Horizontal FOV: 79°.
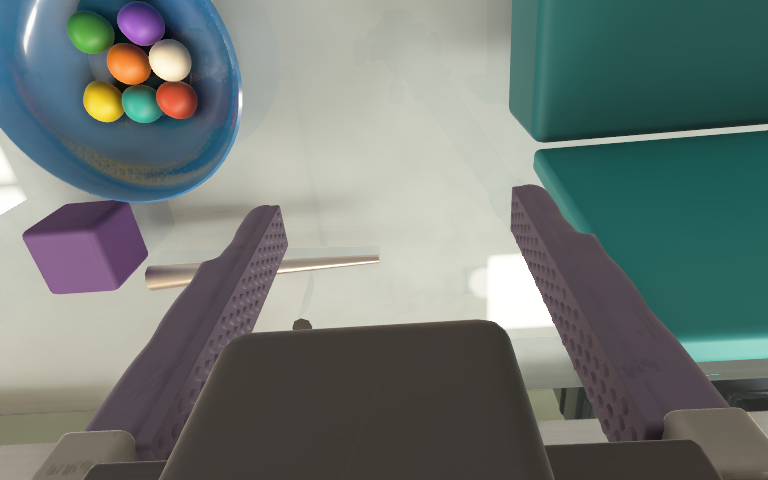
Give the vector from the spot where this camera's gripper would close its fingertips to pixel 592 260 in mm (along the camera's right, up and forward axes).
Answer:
(47, -13, -54)

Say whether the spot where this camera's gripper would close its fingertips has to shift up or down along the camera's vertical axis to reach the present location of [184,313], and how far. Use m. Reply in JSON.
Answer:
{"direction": "down", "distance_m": 0.026}

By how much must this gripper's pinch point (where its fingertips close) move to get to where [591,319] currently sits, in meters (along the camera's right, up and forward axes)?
(0.039, -0.025, -0.071)

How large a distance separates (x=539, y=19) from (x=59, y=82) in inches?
13.31

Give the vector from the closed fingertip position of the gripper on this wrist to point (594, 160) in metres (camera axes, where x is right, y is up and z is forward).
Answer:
(0.114, 0.036, 0.096)

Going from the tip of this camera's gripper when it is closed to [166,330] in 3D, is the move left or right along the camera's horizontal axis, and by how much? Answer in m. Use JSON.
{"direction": "left", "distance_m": 0.054}

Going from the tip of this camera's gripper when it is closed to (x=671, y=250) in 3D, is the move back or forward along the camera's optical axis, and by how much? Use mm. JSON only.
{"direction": "forward", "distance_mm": 22}

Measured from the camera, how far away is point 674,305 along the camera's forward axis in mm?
165

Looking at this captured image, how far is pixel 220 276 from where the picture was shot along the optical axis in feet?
0.411

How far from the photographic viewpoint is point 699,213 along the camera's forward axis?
8.29 inches

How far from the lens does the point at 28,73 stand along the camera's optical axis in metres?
0.337

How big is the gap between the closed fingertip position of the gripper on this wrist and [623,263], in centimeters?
9.4

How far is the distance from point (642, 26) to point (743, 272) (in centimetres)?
14.9

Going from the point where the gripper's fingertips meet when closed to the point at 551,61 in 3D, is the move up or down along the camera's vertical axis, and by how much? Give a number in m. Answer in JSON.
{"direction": "up", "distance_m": 0.092}

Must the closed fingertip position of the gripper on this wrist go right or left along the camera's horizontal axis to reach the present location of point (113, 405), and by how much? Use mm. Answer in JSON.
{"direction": "left", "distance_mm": 55}

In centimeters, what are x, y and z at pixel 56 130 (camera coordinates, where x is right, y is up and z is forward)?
(-24.5, 8.2, 35.1)

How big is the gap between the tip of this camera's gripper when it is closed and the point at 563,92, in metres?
0.162

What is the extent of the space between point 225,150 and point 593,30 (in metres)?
0.241

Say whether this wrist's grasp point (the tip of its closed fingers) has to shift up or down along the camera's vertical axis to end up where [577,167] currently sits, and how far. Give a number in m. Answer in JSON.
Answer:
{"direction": "up", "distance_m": 0.032}

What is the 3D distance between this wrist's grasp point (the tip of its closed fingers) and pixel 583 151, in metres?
0.161
